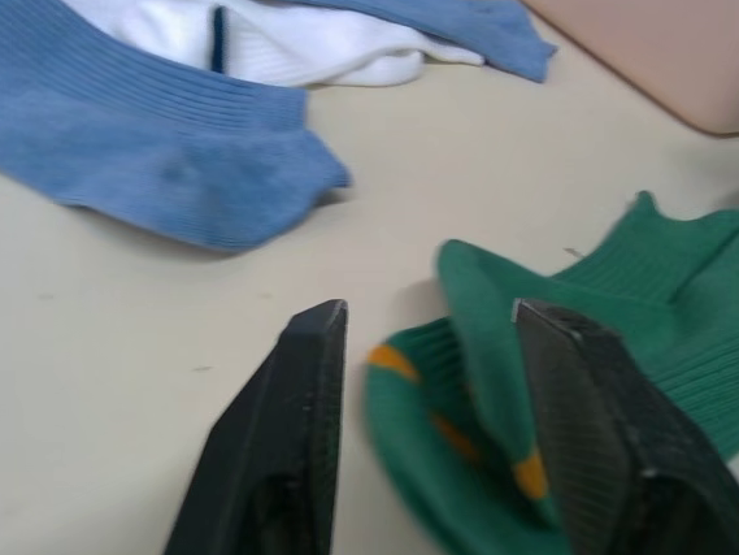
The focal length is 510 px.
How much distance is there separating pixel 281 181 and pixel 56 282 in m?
0.071

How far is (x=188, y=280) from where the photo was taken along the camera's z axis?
0.144 metres

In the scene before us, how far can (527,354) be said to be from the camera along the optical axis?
90mm

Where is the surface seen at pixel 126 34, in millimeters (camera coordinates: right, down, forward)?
(-95, -95, 201)

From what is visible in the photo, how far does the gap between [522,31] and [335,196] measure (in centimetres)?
23.5

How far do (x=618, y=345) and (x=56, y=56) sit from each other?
197 millimetres

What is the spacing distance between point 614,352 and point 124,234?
0.132 meters

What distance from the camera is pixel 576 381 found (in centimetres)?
7.0

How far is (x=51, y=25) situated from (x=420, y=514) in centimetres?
20.3

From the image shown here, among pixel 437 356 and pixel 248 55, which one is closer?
pixel 437 356

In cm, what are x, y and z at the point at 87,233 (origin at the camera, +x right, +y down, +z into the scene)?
(-7.9, -1.2, 14.5)

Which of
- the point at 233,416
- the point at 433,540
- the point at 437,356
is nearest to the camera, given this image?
the point at 233,416

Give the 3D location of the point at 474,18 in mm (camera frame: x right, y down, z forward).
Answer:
(67, -166, 321)

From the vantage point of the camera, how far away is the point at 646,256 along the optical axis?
198mm

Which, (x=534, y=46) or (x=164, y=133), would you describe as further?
(x=534, y=46)

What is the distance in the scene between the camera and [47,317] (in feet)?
0.413

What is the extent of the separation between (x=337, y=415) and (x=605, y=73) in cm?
36.3

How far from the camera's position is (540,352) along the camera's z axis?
84 millimetres

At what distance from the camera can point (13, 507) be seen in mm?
99

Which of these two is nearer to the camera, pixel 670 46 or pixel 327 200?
pixel 327 200

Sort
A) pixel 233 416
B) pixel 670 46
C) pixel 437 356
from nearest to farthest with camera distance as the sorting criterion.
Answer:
1. pixel 233 416
2. pixel 437 356
3. pixel 670 46

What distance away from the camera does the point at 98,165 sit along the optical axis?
155 mm

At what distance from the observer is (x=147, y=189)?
0.151 m
